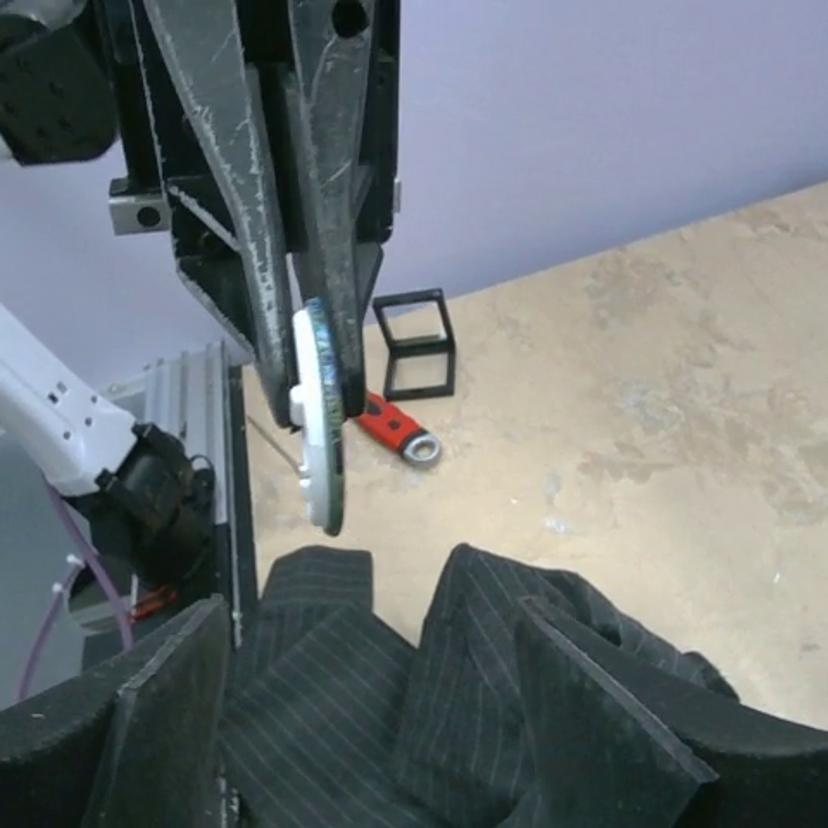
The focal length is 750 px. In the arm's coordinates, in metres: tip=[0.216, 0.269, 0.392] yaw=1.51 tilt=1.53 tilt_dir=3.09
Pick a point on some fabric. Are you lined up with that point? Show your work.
Fabric: at (371, 725)
Going straight down, the gripper lands at: (370, 608)
Gap right in the picture ≈ -0.087 m
Gap up in the picture ≈ 0.137 m (measured in the arm's xy plane; from this camera angle, the point appears below the landing spot)
Picture right, in the arm's axes = (cos(yaw), sin(yaw)) = (cos(1.51), sin(1.51)) = (0.061, 0.998)
Picture up, in the arm's axes = (-sin(yaw), cos(yaw)) = (-0.998, 0.061)
Move = gap right × picture right + gap up × picture up = -0.087 × (0.061, 0.998) + 0.137 × (-0.998, 0.061) = (-0.142, -0.078) m
Goal = tip + move = (0.216, 0.269) + (-0.142, -0.078) = (0.074, 0.191) m
Distance to move = √((-0.142)² + (-0.078)²) = 0.162 m
Lined up (within 0.02 m)? 0.162 ≥ 0.02, so no
